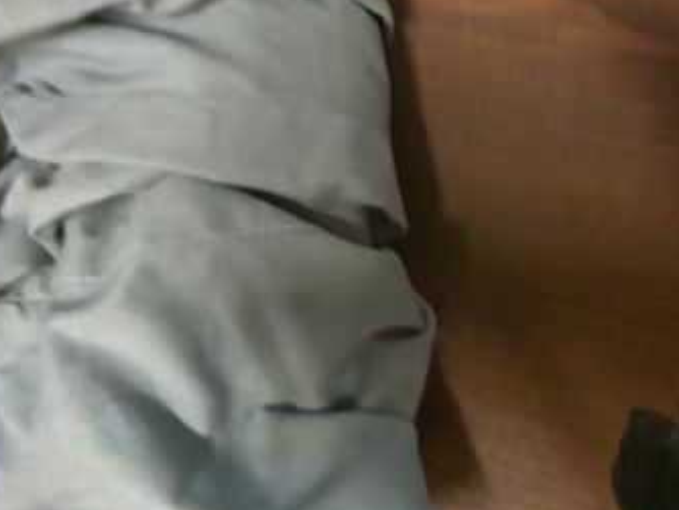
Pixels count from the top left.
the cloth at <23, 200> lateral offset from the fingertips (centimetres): left 8.1
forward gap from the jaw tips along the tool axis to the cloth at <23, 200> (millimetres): 109
